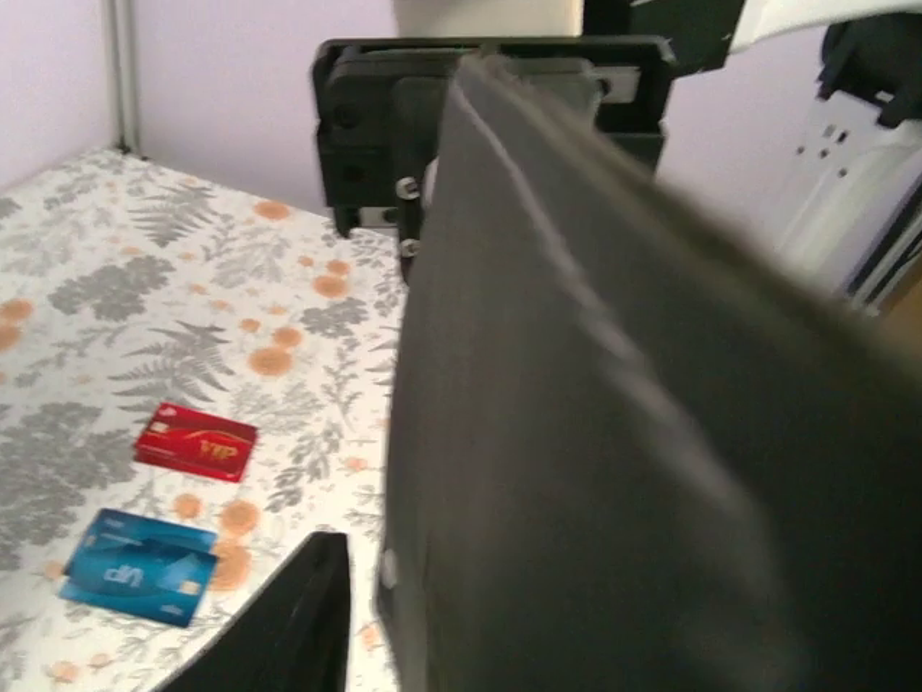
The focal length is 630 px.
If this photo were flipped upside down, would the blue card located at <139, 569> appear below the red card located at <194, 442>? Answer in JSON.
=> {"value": "no"}
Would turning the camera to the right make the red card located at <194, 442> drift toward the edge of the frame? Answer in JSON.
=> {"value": "yes"}
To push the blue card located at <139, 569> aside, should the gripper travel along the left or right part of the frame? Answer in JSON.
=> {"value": "left"}
